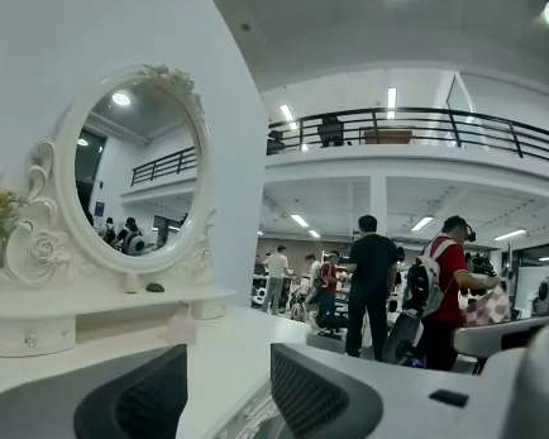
### How far do you reckon the surface at (310, 251) is from the surface at (342, 161)? A rough figure will do. Use a full sentence.
The surface at (310, 251) and the surface at (342, 161) are 289 centimetres apart.

### How far do you reckon the surface at (372, 309) is from the surface at (128, 141)? A rough figure will do. Use a full sentence.
The surface at (372, 309) and the surface at (128, 141) are 231 centimetres apart.

### How far do you reckon the surface at (228, 294) is from the surface at (65, 192)? A rough figure will do. Use a full sentence.
The surface at (228, 294) and the surface at (65, 192) are 58 centimetres apart.

### the surface at (342, 161) or the surface at (240, 275) nearer to camera
Use a full sentence.
From the camera's viewpoint, the closer of the surface at (342, 161) and the surface at (240, 275) is the surface at (240, 275).

